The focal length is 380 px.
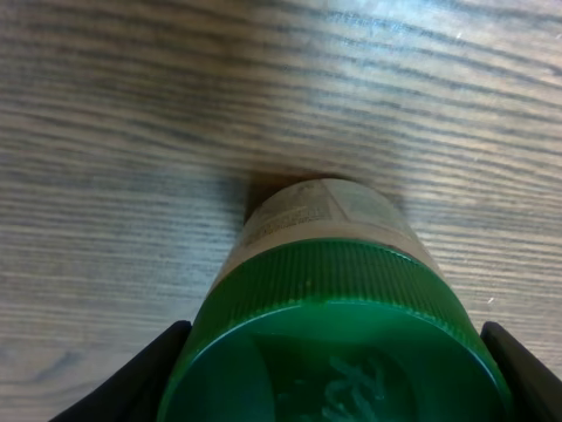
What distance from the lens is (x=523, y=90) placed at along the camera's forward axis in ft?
0.394

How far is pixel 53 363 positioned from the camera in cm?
18.2

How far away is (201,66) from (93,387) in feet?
0.528

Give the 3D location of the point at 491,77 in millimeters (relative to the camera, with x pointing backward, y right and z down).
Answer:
(-119, 69, -44)

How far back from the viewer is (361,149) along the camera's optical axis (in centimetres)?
13.2

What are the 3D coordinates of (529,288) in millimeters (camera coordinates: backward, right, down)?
(-162, 114, 36)

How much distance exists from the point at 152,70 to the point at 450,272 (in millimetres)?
137

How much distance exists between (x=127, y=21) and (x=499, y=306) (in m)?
0.184

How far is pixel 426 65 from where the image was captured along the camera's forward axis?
0.118m

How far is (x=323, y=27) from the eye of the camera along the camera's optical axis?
113mm

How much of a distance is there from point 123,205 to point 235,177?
4.2 centimetres

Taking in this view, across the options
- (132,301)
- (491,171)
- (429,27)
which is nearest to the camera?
(429,27)

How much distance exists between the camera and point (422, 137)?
0.424 feet

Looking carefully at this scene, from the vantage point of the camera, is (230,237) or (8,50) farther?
(230,237)

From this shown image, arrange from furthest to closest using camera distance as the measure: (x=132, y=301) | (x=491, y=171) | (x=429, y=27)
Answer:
(x=132, y=301) > (x=491, y=171) > (x=429, y=27)

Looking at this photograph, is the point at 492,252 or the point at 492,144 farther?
the point at 492,252

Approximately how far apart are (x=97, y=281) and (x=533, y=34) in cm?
18.1

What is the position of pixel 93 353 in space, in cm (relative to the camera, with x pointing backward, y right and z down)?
(-17.9, -8.4, 6.4)

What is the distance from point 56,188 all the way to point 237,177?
0.205ft

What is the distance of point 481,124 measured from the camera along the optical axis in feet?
0.414

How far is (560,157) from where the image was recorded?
0.131 meters

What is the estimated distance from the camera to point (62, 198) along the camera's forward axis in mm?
142

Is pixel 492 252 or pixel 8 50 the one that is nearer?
pixel 8 50
